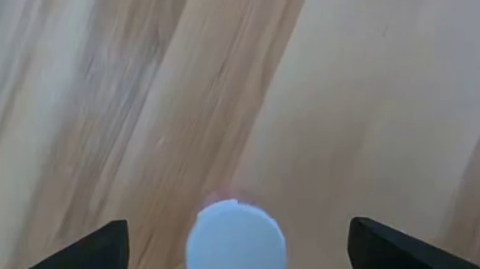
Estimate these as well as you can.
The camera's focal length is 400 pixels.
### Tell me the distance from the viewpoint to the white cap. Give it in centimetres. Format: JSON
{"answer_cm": 11}

